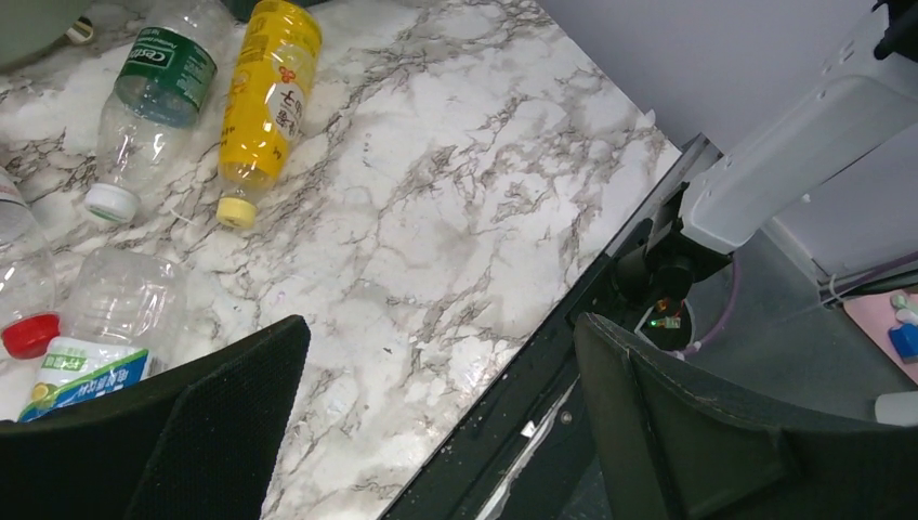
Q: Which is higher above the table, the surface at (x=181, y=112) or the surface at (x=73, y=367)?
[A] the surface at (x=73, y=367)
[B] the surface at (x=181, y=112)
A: [A]
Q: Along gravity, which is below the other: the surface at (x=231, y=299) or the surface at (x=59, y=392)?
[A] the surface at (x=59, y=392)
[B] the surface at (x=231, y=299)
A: [B]
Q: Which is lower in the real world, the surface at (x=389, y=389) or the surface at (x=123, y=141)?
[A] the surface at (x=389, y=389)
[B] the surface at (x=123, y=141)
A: [A]
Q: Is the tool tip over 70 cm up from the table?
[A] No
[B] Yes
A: [A]
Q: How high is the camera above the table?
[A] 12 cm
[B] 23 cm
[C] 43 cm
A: [C]
